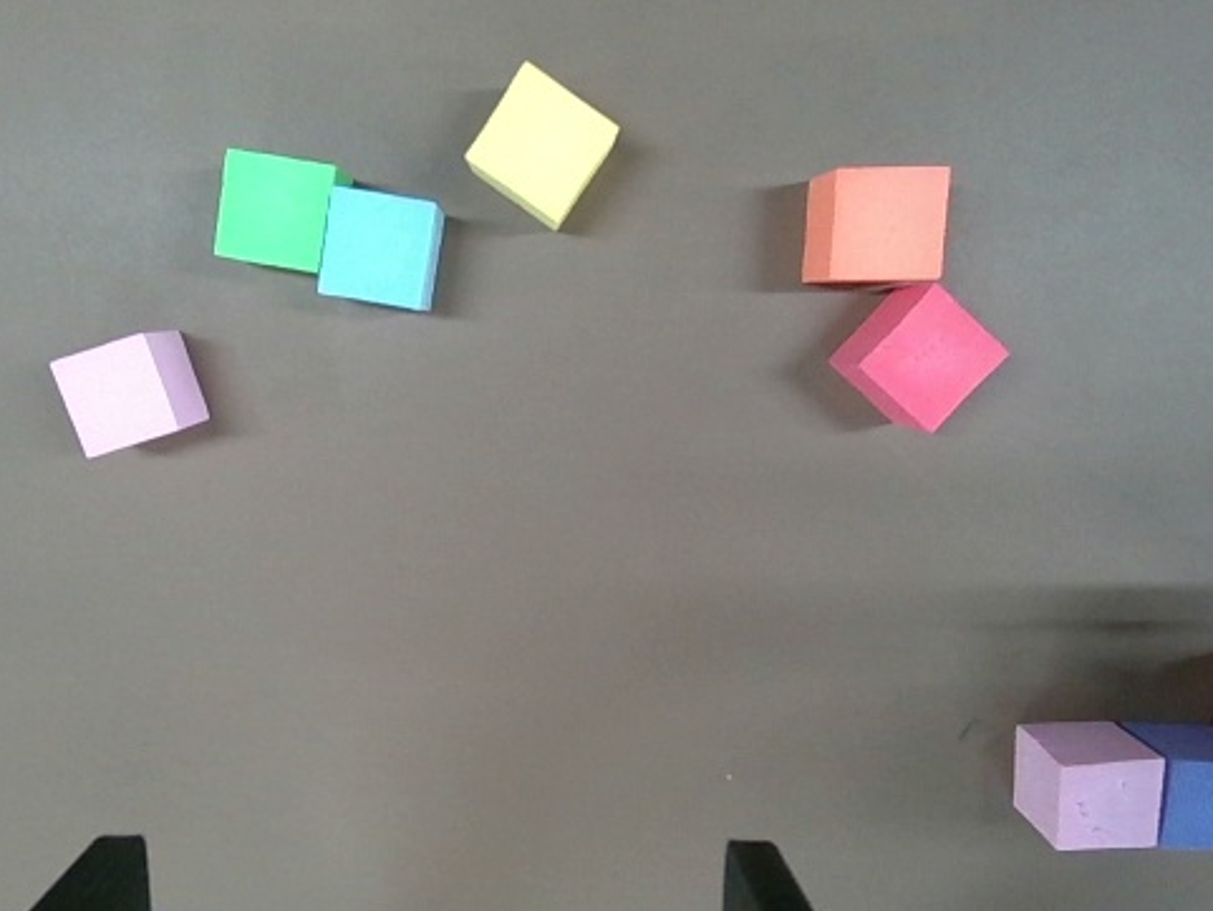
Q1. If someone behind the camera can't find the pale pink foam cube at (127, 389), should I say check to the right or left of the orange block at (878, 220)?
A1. left

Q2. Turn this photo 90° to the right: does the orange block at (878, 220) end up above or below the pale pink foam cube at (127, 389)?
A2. below

